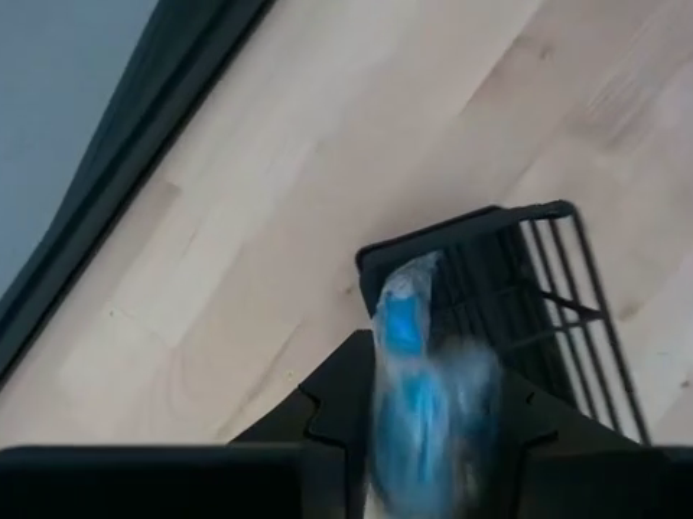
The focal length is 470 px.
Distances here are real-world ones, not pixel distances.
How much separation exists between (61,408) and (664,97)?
0.36 meters

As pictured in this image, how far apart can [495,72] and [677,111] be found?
0.09 meters

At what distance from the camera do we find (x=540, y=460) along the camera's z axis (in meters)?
0.05

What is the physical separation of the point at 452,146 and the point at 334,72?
0.234ft

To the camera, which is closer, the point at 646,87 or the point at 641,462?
the point at 641,462

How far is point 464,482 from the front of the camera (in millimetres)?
75

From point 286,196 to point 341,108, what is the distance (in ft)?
0.17

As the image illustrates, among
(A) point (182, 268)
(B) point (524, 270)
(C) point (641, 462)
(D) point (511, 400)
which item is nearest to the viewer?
(C) point (641, 462)

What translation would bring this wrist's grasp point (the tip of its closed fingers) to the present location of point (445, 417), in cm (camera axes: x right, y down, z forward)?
(0.4, 0.6, -3.4)

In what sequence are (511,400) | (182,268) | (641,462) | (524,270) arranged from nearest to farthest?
1. (641,462)
2. (511,400)
3. (524,270)
4. (182,268)

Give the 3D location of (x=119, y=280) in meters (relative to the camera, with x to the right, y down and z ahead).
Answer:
(-0.124, 0.011, 0.256)

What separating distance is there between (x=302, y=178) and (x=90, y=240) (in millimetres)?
114

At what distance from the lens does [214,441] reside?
25.9cm

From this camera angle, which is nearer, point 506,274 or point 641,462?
point 641,462

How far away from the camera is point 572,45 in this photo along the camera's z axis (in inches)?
9.11

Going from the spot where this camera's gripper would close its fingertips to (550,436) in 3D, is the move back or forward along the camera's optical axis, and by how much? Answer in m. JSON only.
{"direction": "back", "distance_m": 0.051}

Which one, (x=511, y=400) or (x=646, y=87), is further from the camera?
(x=646, y=87)

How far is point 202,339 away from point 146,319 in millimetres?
33

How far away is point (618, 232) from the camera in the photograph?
0.774 feet

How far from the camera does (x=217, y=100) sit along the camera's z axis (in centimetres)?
24.5

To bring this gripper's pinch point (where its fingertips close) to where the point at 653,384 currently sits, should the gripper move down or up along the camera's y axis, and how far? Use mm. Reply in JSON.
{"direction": "down", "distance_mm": 46}

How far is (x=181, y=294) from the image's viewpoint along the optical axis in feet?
0.83

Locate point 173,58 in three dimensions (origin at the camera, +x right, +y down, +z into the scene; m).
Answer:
(-0.083, -0.097, 0.227)

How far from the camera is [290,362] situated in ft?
0.83

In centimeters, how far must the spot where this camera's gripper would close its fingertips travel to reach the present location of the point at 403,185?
14.6

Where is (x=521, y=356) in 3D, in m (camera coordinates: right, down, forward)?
(0.089, 0.049, 0.234)

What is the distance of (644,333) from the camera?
0.784ft
